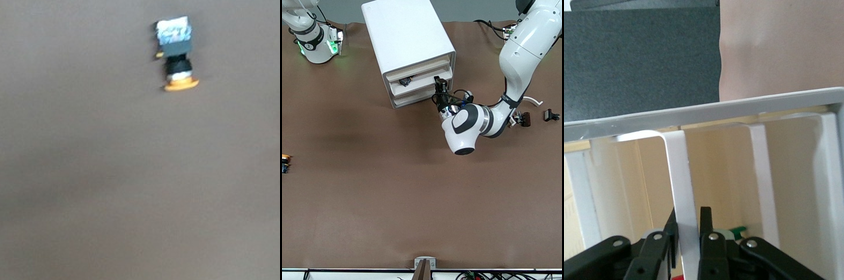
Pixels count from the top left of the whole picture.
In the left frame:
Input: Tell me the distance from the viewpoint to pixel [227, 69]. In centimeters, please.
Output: 52.0 cm
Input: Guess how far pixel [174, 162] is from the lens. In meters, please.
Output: 0.547 m
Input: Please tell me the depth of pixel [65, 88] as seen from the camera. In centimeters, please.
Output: 51.3 cm
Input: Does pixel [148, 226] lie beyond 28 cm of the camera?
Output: yes
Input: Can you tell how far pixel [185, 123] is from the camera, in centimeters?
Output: 53.4 cm
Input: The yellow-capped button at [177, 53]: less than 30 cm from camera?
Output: no
